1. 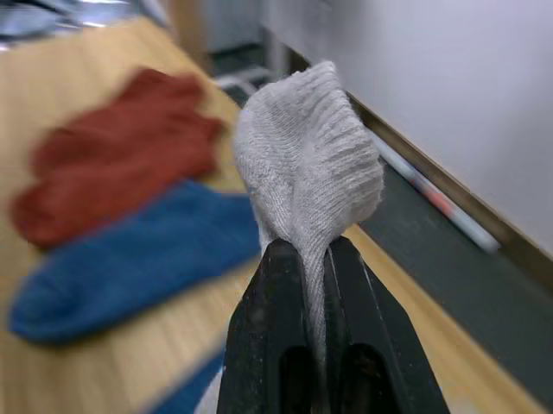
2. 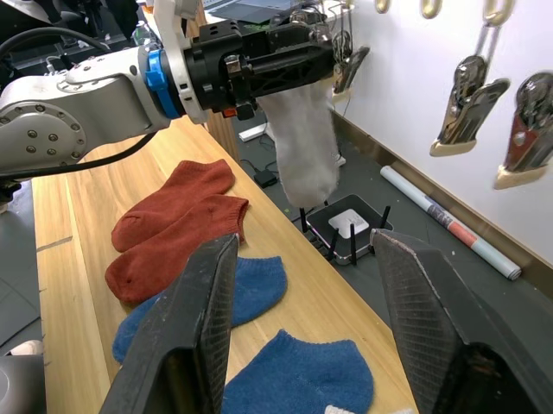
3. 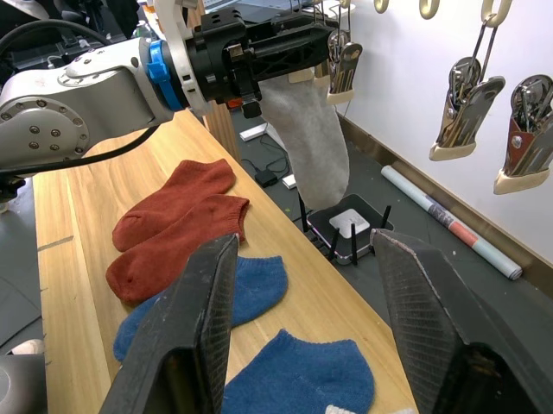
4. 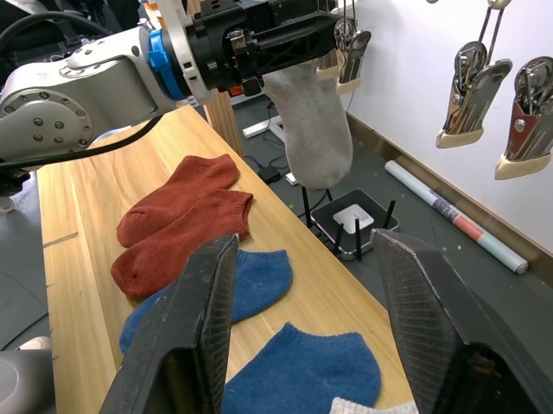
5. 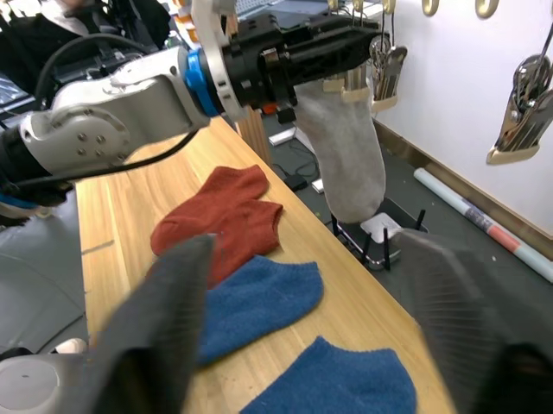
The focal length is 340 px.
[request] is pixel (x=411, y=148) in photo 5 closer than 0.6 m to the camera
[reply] No
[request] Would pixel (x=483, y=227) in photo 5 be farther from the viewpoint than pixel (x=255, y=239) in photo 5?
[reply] Yes
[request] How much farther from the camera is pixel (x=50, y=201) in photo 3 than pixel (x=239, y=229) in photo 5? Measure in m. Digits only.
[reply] 0.079
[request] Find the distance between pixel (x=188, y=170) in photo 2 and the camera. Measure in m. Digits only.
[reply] 0.502
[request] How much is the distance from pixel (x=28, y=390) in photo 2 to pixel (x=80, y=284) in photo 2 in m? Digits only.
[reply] 0.110
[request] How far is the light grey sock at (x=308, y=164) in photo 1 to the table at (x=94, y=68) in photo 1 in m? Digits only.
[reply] 0.438
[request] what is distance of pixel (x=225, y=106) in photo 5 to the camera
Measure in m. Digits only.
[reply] 0.253
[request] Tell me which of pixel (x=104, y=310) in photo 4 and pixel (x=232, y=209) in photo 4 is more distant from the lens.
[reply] pixel (x=232, y=209) in photo 4
